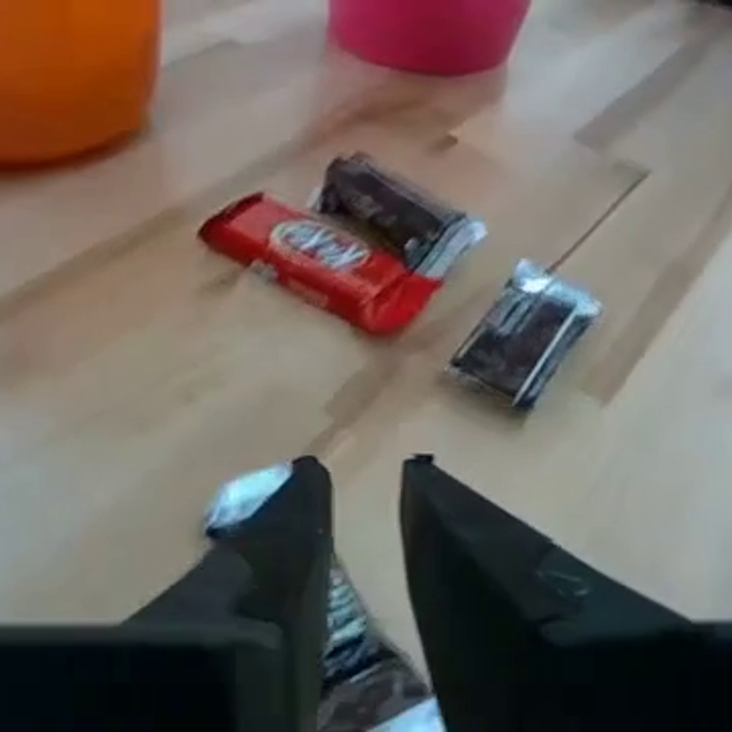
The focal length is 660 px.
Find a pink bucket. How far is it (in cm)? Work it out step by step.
Pixel: (430, 37)
Edges: (336, 37), (515, 37)
Span in the image = 515 - 336 = 179 px
True span: about 10.0 cm
Depth = focal length * true span / span in the image = 660 * 10.0 / 179 = 36.9 cm
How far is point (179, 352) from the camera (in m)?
0.210
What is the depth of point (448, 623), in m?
0.079
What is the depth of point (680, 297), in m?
0.248
